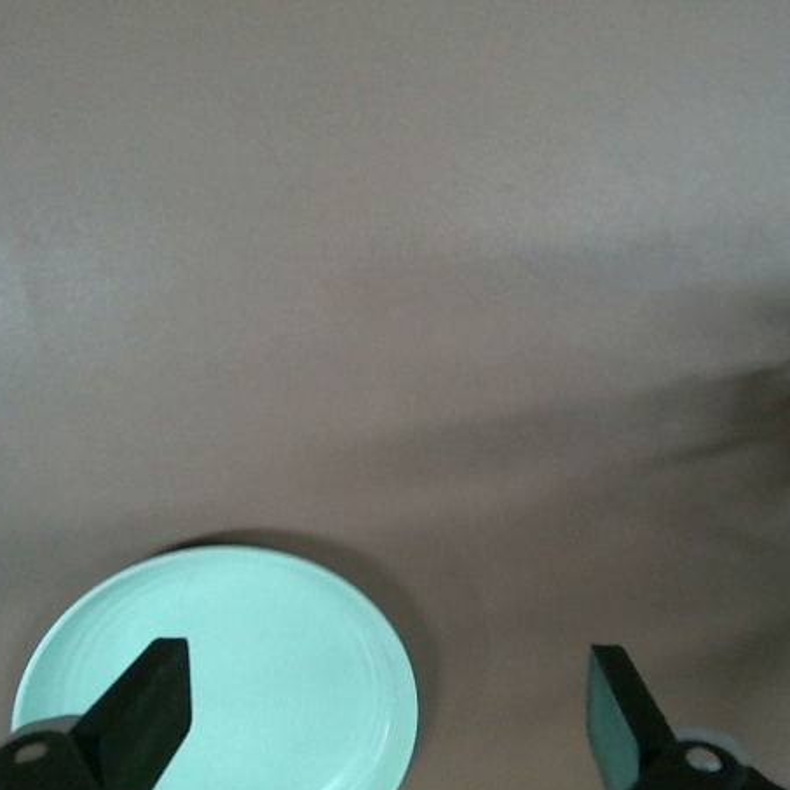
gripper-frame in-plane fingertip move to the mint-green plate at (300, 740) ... left by 6 cm, down by 13 cm
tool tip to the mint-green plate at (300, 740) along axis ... 20 cm
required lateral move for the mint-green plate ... left
